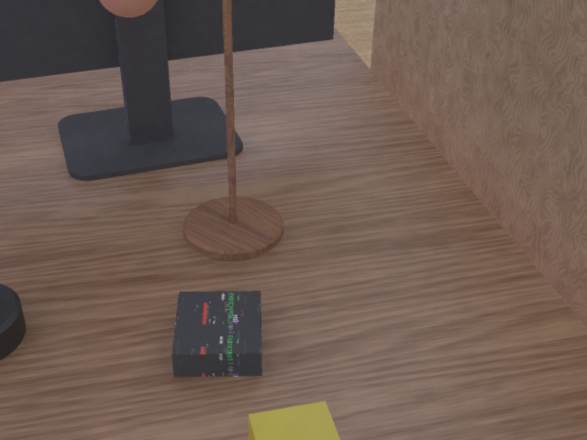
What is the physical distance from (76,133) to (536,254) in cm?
59.5

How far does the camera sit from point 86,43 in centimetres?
90.4

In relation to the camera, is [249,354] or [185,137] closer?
[249,354]

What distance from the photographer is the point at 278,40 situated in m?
0.989

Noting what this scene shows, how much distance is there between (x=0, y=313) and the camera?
66.3 centimetres

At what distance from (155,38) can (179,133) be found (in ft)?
0.457

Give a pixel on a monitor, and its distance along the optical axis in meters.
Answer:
(105, 41), 0.911 meters

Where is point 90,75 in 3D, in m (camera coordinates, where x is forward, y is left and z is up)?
(1.168, 0.310, 0.221)

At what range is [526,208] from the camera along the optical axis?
948mm

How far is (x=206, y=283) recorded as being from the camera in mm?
759

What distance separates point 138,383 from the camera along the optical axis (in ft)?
2.121

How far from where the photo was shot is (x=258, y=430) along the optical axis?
1.761 feet

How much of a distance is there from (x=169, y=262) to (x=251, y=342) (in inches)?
6.83

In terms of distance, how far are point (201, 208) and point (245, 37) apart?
0.255 meters

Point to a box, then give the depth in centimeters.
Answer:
(217,334), 65.8 centimeters

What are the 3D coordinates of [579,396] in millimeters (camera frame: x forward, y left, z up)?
(648, -235, -146)

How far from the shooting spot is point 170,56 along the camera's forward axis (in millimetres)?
949
